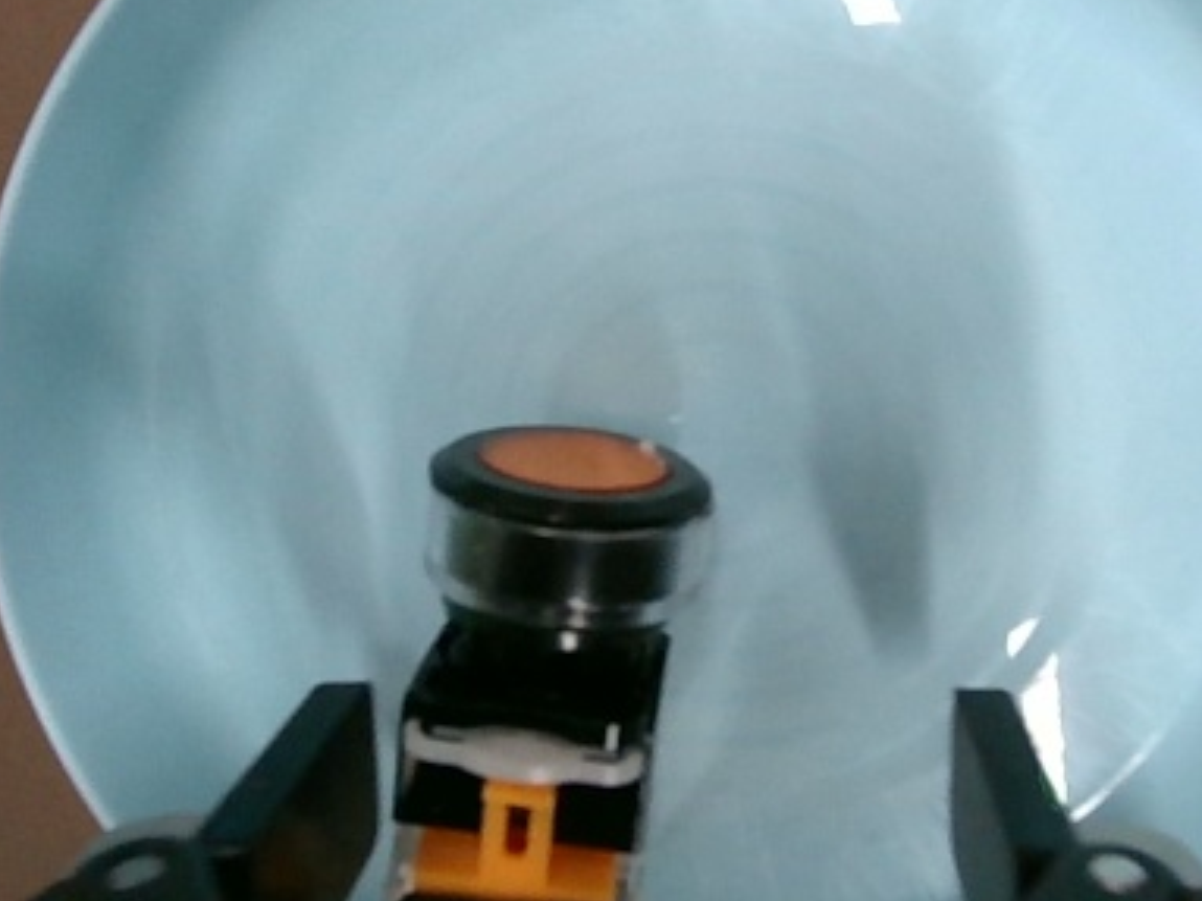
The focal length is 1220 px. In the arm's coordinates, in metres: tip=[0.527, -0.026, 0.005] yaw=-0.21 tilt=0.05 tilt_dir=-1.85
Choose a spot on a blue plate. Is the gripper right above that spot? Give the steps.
Blue plate: pixel (1103, 117)
Going straight down, the gripper lands at: (661, 774)
Offset right in the image ≈ 0.059 m
Offset up in the image ≈ 0.087 m
Image right, in the arm's axes = (cos(yaw), sin(yaw)) = (cos(-0.21), sin(-0.21)) = (0.978, -0.208)
Image up, in the arm's axes = (-sin(yaw), cos(yaw)) = (0.208, 0.978)
Move = offset right * image right + offset up * image up = 0.059 * (0.978, -0.208) + 0.087 * (0.208, 0.978) = (0.076, 0.073) m
New position = tip + move = (0.527, -0.026) + (0.076, 0.073) = (0.603, 0.047) m
Length of the move = sqrt(0.076^2 + 0.073^2) = 0.105 m
Lined up (within 0.02 m)? 0.105 >= 0.02, so no
